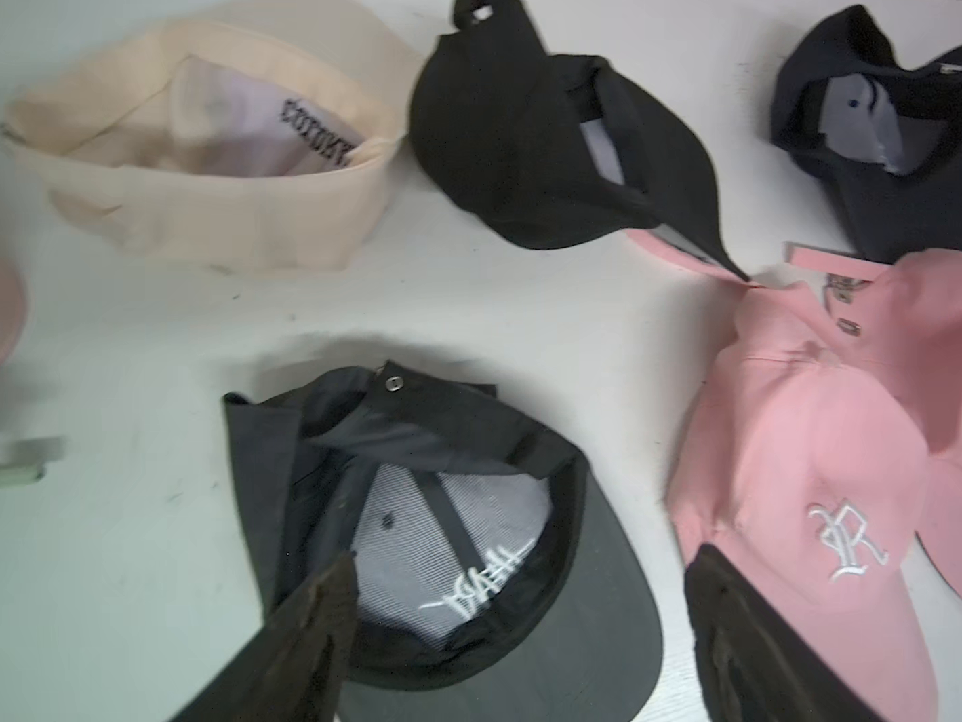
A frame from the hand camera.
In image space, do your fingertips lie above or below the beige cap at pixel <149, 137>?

below

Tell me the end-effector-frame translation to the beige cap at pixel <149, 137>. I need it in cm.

left by 24.8 cm / up by 4.8 cm / forward by 25.4 cm

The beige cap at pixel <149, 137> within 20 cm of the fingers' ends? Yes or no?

no

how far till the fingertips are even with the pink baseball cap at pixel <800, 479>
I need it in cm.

14.9 cm

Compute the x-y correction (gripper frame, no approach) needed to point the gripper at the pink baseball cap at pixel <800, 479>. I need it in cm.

right by 17.2 cm / down by 13.0 cm

